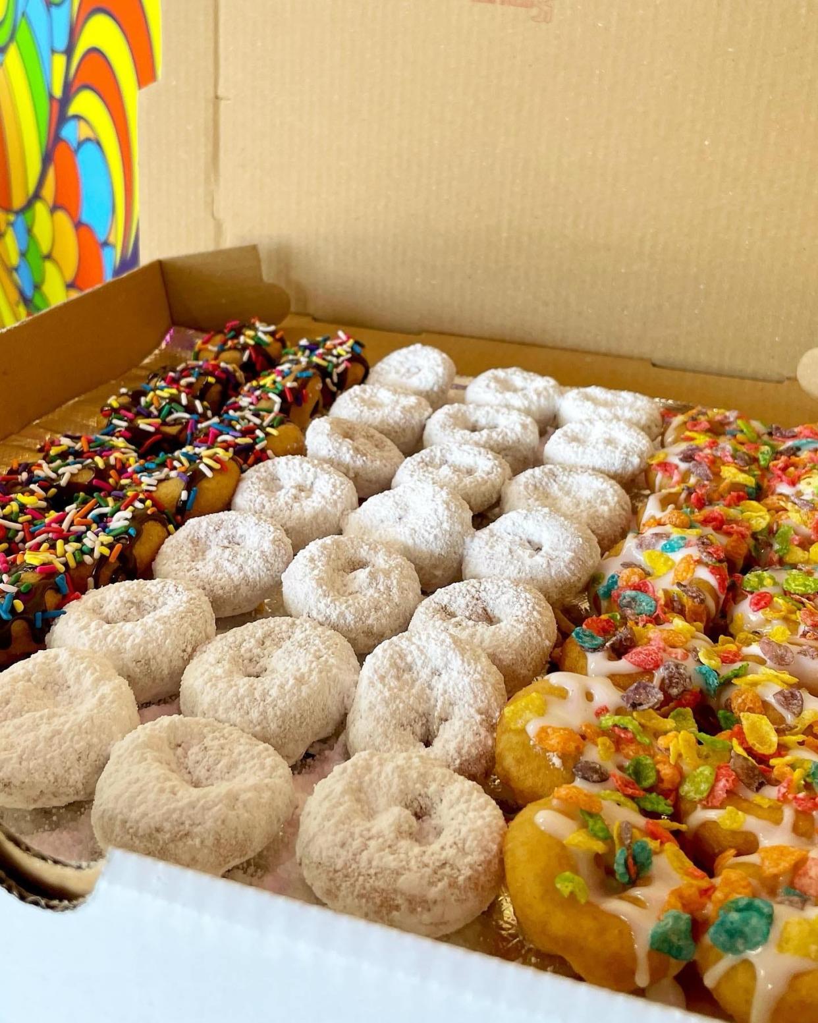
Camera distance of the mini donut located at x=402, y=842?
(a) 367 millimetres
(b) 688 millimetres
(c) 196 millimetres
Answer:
(a)
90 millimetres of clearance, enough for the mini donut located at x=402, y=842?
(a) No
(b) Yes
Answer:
(b)
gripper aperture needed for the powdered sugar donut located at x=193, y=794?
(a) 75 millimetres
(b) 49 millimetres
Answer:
(b)
